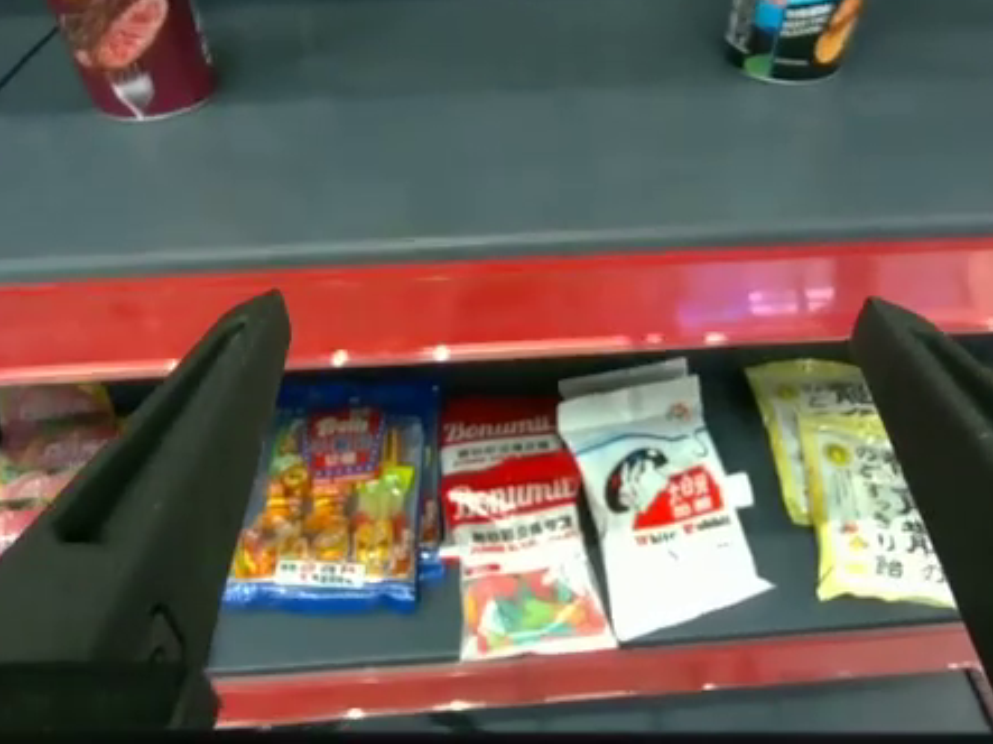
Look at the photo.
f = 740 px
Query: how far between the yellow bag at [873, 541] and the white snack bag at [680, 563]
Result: About 17.0 centimeters, straight-line.
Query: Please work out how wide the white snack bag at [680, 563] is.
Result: The white snack bag at [680, 563]: about 12.2 centimeters.
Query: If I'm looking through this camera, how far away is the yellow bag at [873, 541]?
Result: It's about 63.0 centimeters away.
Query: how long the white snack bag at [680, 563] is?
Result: Roughly 20.8 centimeters.
